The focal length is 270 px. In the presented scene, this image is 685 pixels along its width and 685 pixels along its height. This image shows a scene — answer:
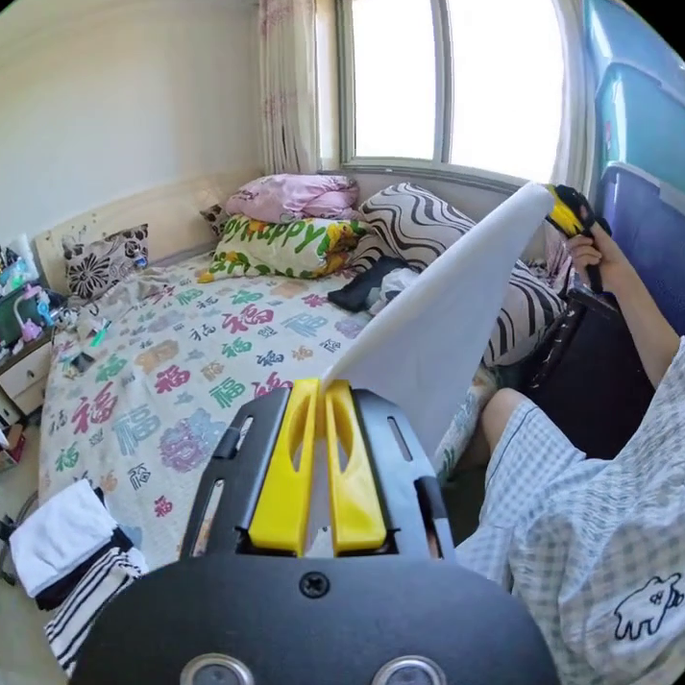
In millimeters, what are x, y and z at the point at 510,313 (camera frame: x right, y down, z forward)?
(660, -126, 954)

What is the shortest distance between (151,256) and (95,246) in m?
0.566

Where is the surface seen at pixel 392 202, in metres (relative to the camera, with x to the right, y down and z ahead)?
(0.306, -0.844, 1.512)

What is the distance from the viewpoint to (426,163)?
177.1cm

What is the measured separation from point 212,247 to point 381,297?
200.7cm

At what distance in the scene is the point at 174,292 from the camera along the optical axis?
1728mm

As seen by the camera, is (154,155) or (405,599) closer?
(405,599)

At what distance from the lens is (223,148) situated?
2.297 m

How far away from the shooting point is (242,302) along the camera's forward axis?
1.531 metres

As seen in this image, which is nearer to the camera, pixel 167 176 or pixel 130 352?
pixel 130 352

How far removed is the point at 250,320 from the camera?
135.4cm

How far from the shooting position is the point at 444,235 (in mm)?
1227

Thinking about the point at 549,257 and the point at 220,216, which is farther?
the point at 220,216

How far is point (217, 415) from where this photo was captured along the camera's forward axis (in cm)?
85.3

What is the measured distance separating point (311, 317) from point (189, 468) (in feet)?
2.996

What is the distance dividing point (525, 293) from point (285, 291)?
129.2 cm

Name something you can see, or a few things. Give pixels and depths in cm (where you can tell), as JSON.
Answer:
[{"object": "bed", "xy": [173, 374], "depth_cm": 102.9}, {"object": "white t-shirt", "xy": [448, 311]}, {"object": "person", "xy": [644, 518]}]

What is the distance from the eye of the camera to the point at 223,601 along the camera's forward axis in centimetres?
3.5
